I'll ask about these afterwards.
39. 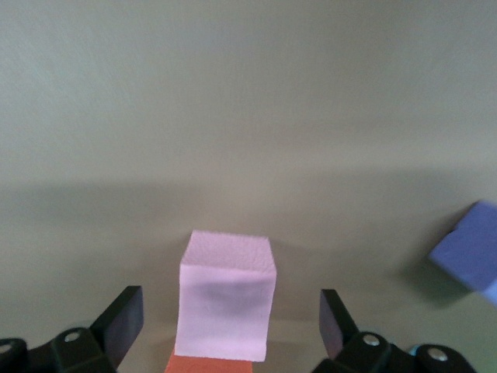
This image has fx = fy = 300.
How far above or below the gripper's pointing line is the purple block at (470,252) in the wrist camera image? 0.6 in up
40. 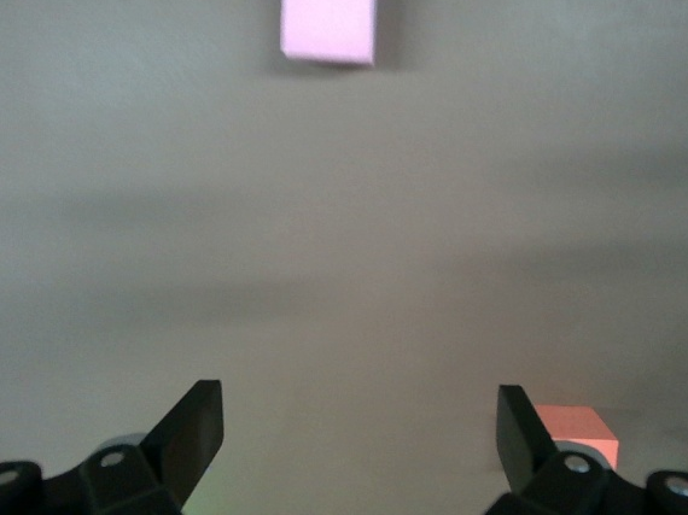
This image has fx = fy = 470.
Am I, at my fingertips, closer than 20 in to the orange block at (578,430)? yep
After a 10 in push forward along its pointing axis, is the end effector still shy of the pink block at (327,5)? nope
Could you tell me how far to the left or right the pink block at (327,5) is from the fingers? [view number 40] 1.2 in left
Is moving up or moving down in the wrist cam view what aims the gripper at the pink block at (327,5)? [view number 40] up
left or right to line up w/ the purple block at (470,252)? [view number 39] right
